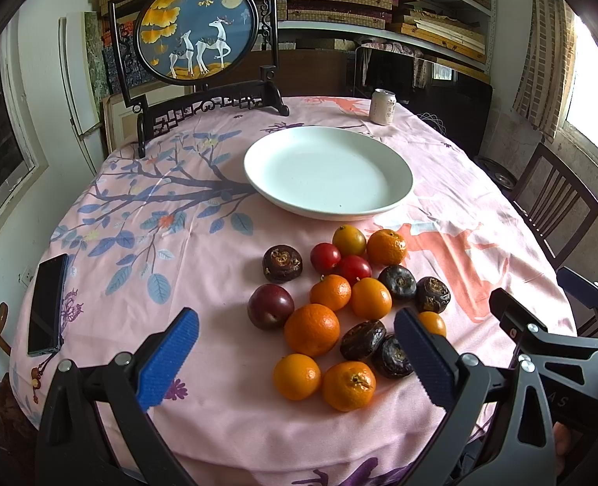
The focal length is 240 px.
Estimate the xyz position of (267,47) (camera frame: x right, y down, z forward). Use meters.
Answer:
(-0.167, -1.056, 0.972)

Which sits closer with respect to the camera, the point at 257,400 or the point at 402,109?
the point at 257,400

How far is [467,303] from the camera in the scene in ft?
0.719

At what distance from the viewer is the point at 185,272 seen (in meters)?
0.241

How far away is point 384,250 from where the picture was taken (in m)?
0.234

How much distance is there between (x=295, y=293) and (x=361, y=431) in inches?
5.65

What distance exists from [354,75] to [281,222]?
1148mm

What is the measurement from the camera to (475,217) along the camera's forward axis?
31.3 centimetres

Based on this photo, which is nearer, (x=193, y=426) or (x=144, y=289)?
(x=193, y=426)

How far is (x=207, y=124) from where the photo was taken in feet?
1.704

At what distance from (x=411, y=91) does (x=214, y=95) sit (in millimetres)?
2463

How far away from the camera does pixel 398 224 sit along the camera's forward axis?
0.975 ft

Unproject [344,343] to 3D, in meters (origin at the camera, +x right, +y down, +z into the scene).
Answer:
(0.036, 0.080, 0.177)

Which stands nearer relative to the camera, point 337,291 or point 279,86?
point 337,291

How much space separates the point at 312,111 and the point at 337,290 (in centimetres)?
55.3

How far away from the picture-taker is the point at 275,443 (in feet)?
0.436

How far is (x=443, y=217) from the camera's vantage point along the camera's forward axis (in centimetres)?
31.3
